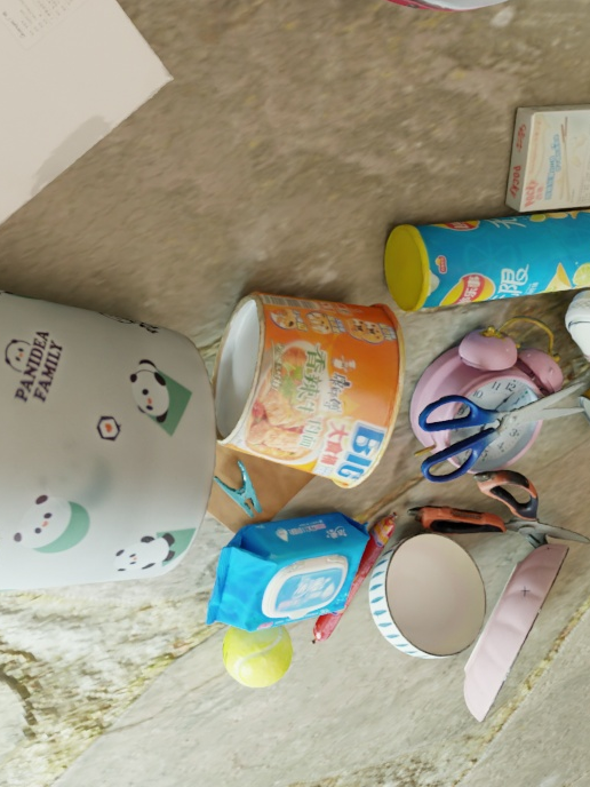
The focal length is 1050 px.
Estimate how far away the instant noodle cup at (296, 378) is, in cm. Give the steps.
Edges: (339, 302), (339, 487)
Real size ≈ 14.5 cm
Size in the image = 487 - 302 = 185 px
Depth = focal length · real size / size in the image = 1050 · 14.5 / 185 = 82.3 cm
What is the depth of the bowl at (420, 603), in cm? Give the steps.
Edges: (427, 532), (427, 659)
Real size ≈ 12.1 cm
Size in the image = 659 - 532 = 127 px
Depth = focal length · real size / size in the image = 1050 · 12.1 / 127 = 100.0 cm
